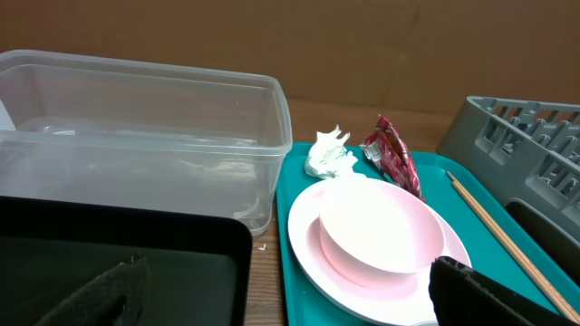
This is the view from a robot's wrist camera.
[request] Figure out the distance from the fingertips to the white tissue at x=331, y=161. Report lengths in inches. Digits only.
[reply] 12.1
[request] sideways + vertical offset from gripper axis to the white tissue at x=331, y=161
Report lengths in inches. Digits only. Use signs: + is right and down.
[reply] (2.1, 3.9)
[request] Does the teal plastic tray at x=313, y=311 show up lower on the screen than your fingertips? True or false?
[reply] True.
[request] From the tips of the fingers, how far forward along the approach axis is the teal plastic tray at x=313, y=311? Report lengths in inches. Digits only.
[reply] 3.8
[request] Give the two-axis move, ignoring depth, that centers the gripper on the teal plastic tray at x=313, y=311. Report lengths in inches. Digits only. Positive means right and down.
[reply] (0.7, 5.8)
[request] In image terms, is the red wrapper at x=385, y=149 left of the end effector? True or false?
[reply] False.
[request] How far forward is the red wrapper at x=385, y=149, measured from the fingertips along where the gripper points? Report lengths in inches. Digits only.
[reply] 12.6
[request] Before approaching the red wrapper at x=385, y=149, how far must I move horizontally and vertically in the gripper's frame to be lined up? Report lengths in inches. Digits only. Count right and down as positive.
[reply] (5.4, 3.8)
